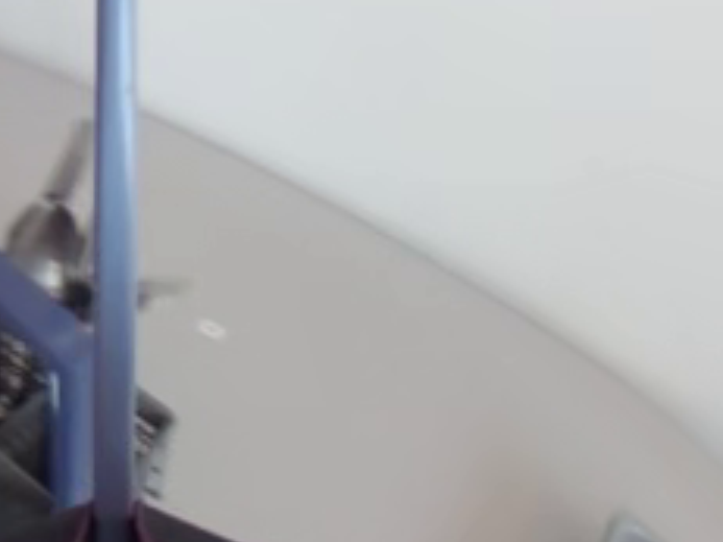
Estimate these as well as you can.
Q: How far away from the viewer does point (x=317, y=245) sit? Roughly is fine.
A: Close to 70 cm.
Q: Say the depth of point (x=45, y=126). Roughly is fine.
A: About 69 cm from the camera.
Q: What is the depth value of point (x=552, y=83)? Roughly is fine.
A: 66 cm or so.
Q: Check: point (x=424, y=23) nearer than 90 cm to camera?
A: yes
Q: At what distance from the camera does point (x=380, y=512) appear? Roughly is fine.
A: About 47 cm.
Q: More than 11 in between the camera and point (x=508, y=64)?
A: yes
